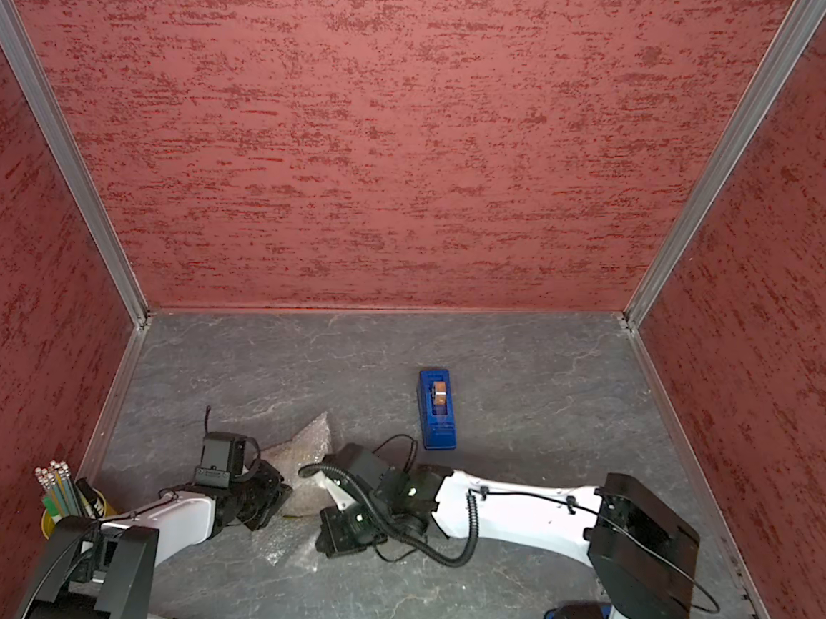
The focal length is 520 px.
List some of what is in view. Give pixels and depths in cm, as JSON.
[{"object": "blue black small device", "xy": [573, 618], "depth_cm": 76.7}]
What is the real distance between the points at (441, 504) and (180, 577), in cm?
51.0
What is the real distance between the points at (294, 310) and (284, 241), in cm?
20.0
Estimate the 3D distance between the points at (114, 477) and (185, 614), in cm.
30.0
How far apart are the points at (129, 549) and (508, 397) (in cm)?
81.3
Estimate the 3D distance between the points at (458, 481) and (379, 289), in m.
0.693
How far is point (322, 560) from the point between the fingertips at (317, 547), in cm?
7.9
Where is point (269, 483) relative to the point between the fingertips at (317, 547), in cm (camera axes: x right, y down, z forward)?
-8.2, -9.1, 3.2
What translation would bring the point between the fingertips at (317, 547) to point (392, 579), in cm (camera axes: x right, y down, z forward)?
11.8, 7.0, 4.6
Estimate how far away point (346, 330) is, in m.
1.204
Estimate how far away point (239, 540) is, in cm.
89.1
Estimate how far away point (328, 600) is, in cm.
83.1
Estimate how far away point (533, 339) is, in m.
1.190
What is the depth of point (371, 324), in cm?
122.1
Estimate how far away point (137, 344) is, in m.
1.224
